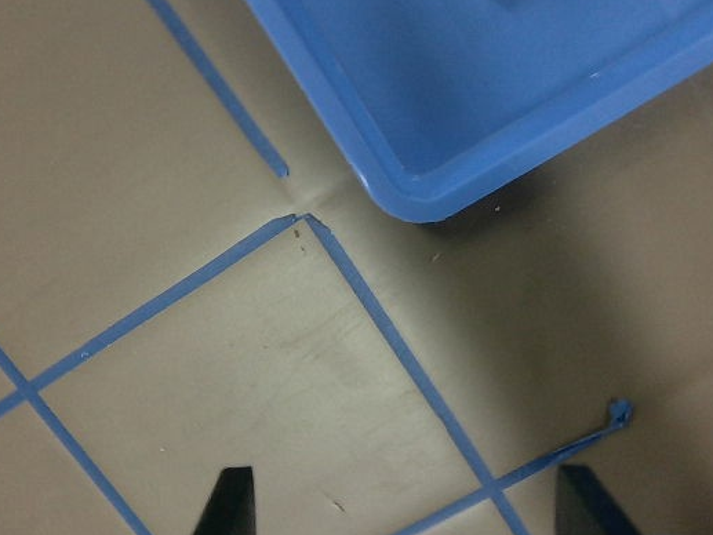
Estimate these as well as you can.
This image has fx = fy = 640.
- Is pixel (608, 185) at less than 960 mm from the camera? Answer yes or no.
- yes
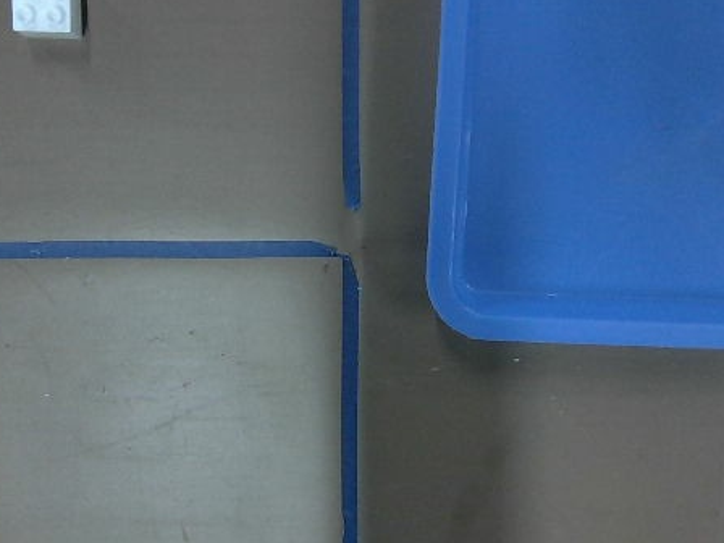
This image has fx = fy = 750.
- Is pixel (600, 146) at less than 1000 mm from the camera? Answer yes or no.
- yes
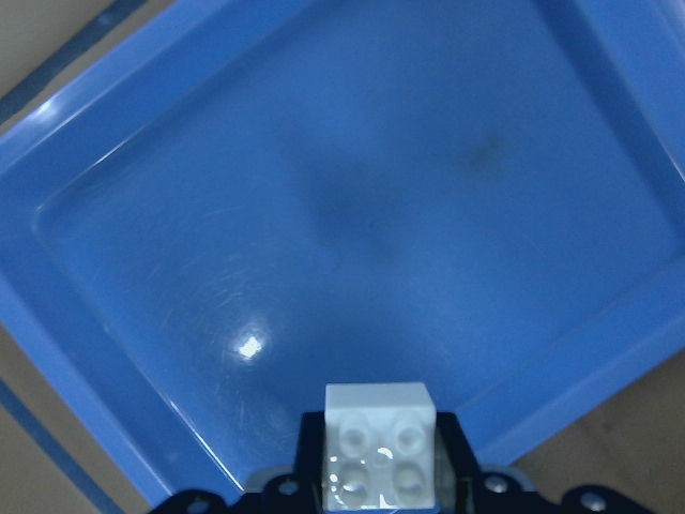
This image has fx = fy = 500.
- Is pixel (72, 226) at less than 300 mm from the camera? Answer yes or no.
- yes
